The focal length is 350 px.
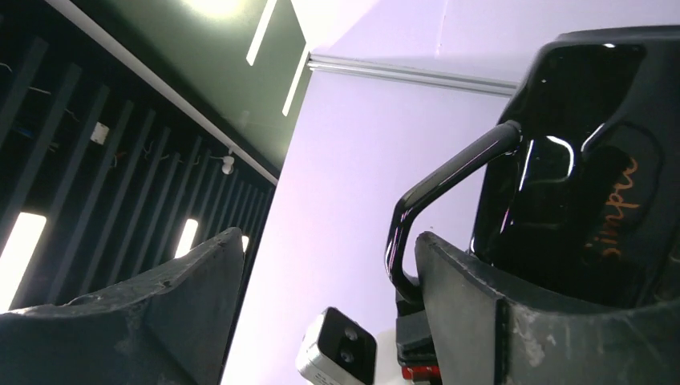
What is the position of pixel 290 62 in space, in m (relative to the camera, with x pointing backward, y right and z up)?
(-2.152, -0.282, 0.833)

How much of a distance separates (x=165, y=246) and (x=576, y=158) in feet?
7.537

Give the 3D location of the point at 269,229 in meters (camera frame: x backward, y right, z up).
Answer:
(-0.887, -0.171, -0.084)

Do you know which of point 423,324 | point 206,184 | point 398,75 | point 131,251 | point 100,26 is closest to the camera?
point 423,324

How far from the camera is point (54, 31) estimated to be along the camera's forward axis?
131.7 cm

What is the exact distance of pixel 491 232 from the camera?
150 mm

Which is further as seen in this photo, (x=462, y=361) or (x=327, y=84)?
(x=327, y=84)

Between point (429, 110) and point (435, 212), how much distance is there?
0.873 ft

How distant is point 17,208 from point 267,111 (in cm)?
144.2

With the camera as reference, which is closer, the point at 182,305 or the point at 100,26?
the point at 182,305

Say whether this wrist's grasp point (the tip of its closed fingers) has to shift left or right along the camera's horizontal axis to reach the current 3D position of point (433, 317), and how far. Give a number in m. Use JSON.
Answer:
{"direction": "right", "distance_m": 0.039}

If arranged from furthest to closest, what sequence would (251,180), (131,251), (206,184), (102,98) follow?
(251,180)
(206,184)
(131,251)
(102,98)

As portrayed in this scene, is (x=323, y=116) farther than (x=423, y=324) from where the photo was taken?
Yes

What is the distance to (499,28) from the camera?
2.294ft

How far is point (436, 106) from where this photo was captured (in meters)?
0.890

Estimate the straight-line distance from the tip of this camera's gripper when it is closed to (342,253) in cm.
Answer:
70.3

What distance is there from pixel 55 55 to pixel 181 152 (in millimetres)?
802

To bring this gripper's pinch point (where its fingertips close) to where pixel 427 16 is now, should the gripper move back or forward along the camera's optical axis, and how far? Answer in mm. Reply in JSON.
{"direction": "forward", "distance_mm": 564}

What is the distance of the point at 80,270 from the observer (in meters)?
1.644

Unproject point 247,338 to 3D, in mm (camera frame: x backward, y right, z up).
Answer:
(-838, -215, -345)

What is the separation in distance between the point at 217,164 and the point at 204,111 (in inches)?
19.15

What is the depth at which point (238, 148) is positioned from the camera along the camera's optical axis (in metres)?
2.424

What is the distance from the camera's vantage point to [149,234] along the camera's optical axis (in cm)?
196.6

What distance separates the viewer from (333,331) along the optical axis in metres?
0.212

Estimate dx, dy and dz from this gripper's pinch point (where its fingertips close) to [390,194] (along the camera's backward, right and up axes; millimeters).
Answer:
(-707, 138, 24)

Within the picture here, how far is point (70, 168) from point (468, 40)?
5.333 ft

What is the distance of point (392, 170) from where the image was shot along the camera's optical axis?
0.870 metres
